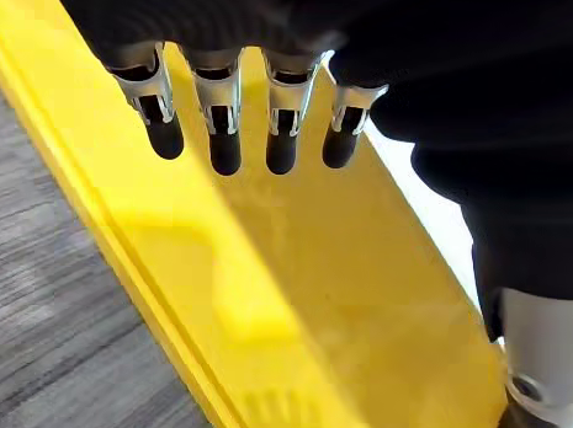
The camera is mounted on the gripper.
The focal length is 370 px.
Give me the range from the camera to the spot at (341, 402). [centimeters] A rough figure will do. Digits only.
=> 41
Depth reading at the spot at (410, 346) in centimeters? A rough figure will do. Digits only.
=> 48
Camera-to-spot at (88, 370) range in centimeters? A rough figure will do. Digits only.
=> 51
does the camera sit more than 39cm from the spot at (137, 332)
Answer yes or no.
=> Yes.
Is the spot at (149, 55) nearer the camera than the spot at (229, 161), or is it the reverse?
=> spot at (149, 55)
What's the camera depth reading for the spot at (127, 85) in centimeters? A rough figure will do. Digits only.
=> 12
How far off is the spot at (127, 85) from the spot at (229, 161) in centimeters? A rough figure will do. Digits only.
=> 7
